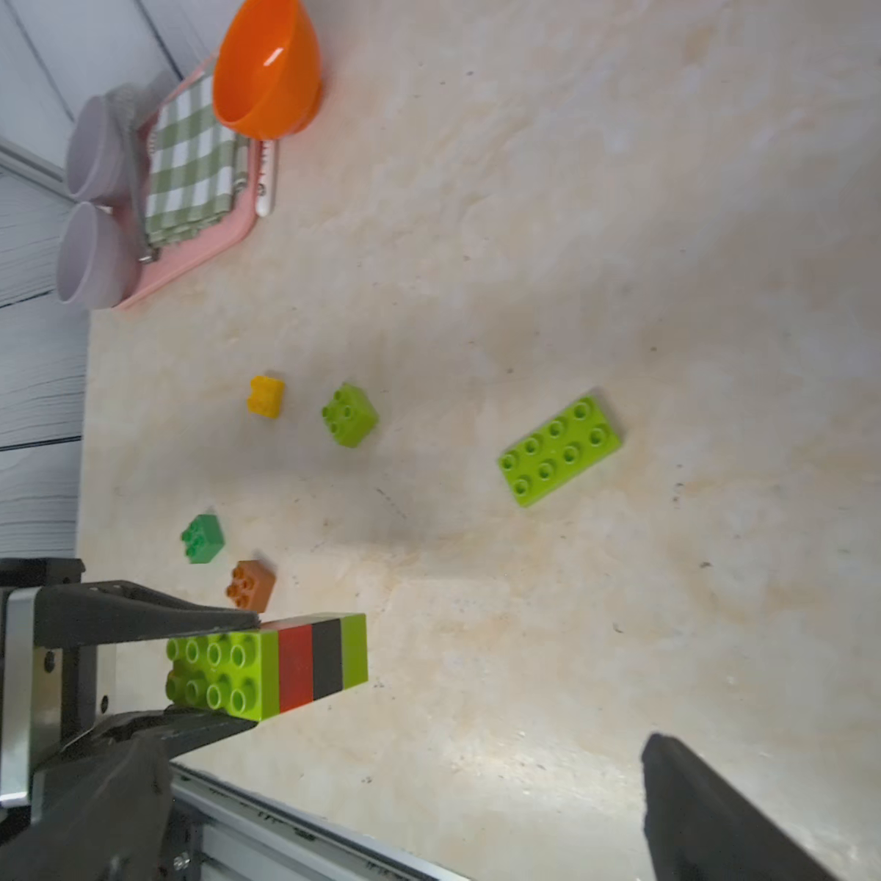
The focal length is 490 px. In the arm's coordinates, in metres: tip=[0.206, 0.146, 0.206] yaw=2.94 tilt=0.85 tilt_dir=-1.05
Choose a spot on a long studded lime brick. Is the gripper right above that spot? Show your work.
Long studded lime brick: pixel (574, 442)
Spot straight below the gripper: (642, 623)
Error right in the picture ≈ -0.027 m
Error up in the picture ≈ 0.088 m
Picture right, in the arm's axes = (cos(yaw), sin(yaw)) = (cos(2.94), sin(2.94)) = (-0.980, 0.200)
Picture up, in the arm's axes = (-sin(yaw), cos(yaw)) = (-0.200, -0.980)
Move = error right × picture right + error up × picture up = -0.027 × (-0.980, 0.200) + 0.088 × (-0.200, -0.980) = (0.009, -0.092) m
New position = tip + move = (0.206, 0.146) + (0.009, -0.092) = (0.215, 0.054) m
Length of the move = √(0.009² + (-0.092)²) = 0.092 m
Lined up (within 0.02 m)? 0.092 ≥ 0.02, so no
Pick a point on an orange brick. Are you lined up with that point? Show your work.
Orange brick: pixel (251, 579)
Spot straight below the gripper: (642, 623)
Error right in the picture ≈ -0.291 m
Error up in the picture ≈ 0.008 m
Picture right, in the arm's axes = (cos(yaw), sin(yaw)) = (cos(2.94), sin(2.94)) = (-0.980, 0.200)
Picture up, in the arm's axes = (-sin(yaw), cos(yaw)) = (-0.200, -0.980)
Move = error right × picture right + error up × picture up = -0.291 × (-0.980, 0.200) + 0.008 × (-0.200, -0.980) = (0.284, -0.066) m
New position = tip + move = (0.206, 0.146) + (0.284, -0.066) = (0.490, 0.080) m
Length of the move = √(0.284² + (-0.066)²) = 0.292 m
Lined up (within 0.02 m)? 0.292 ≥ 0.02, so no
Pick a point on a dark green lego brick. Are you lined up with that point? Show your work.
Dark green lego brick: pixel (202, 537)
Spot straight below the gripper: (642, 623)
Error right in the picture ≈ -0.367 m
Error up in the picture ≈ 0.040 m
Picture right, in the arm's axes = (cos(yaw), sin(yaw)) = (cos(2.94), sin(2.94)) = (-0.980, 0.200)
Picture up, in the arm's axes = (-sin(yaw), cos(yaw)) = (-0.200, -0.980)
Move = error right × picture right + error up × picture up = -0.367 × (-0.980, 0.200) + 0.040 × (-0.200, -0.980) = (0.352, -0.113) m
New position = tip + move = (0.206, 0.146) + (0.352, -0.113) = (0.558, 0.033) m
Length of the move = √(0.352² + (-0.113)²) = 0.370 m
Lined up (within 0.02 m)? 0.370 ≥ 0.02, so no
